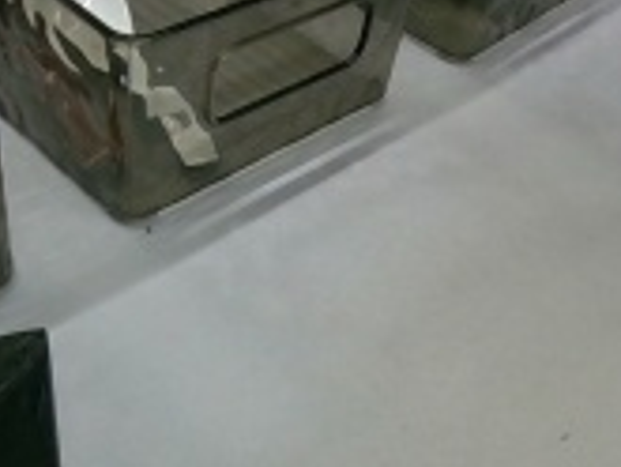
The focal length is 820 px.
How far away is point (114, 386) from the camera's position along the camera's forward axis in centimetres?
24.9

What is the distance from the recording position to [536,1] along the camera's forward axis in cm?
44.4

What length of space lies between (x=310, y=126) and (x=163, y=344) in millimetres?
127

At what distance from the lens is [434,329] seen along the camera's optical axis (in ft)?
0.942

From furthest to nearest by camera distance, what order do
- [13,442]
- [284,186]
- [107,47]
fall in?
[284,186] → [107,47] → [13,442]

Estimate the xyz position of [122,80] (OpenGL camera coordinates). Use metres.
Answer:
(-0.058, 0.046, -0.256)

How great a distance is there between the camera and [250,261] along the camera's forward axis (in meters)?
0.297

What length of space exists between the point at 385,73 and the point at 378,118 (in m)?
0.020

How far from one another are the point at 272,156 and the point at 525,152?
0.381ft

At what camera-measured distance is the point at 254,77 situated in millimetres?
375

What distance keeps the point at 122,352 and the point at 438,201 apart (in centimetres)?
14.7

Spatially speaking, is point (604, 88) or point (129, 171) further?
point (604, 88)

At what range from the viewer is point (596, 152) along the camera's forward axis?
382mm

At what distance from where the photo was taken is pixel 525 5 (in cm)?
43.4

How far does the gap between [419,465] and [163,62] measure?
0.148m

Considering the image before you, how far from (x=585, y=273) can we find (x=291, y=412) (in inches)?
5.48

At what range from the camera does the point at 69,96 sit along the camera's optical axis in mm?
281

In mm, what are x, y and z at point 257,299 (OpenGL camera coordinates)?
(-18, -23, -284)

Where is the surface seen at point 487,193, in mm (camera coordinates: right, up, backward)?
(74, 16, -348)

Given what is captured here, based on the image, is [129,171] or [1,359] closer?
[1,359]

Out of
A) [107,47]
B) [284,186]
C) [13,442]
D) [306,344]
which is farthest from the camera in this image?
[284,186]

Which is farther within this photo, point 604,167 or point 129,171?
point 604,167

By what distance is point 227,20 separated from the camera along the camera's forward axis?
0.269 meters
